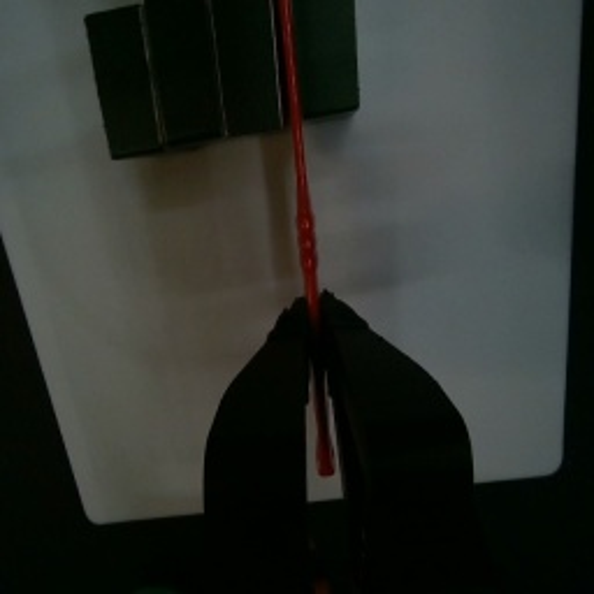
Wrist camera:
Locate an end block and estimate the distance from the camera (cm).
(328, 66), 11.4 centimeters
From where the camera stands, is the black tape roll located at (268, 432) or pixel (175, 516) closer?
not in frame
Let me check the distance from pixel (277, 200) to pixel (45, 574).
24.5 centimeters
